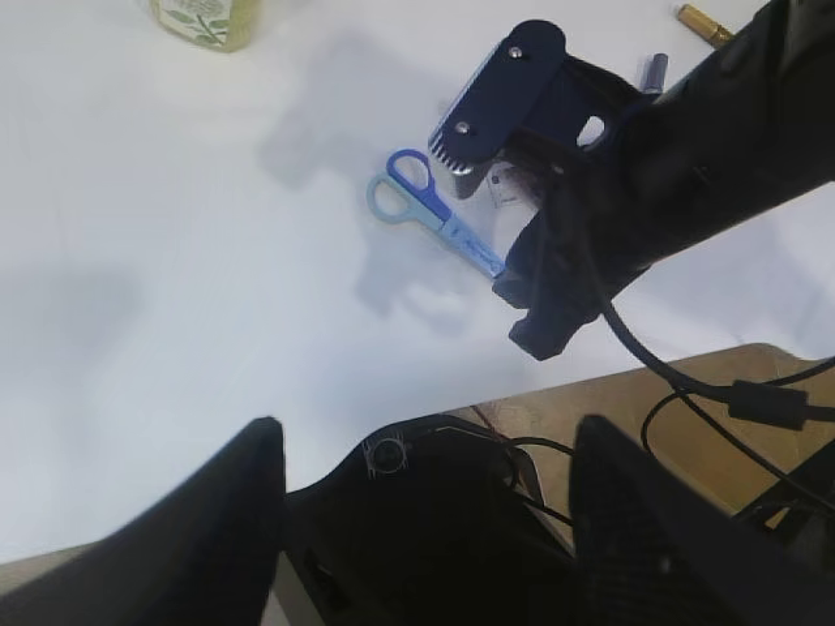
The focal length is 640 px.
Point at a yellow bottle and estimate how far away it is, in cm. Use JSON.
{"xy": [218, 25], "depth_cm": 36.6}
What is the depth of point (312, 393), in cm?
38.4
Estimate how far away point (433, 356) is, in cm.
41.2
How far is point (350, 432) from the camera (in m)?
0.388
